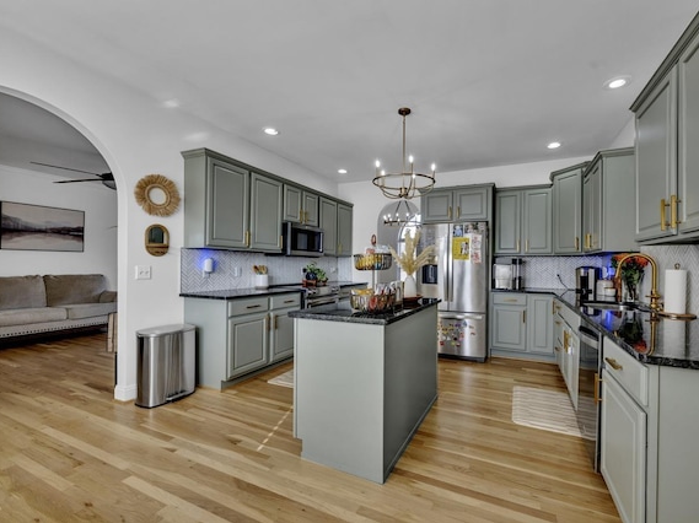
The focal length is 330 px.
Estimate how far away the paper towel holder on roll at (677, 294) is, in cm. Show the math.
Opposite edges: (675, 262), (685, 319)
Physical size ≈ 36.7 cm
Apparent size = √((685 - 675)² + (319 - 262)²) = 58 px
Depth = focal length · physical size / apparent size = 330 · 36.7 / 58 = 208.8 cm
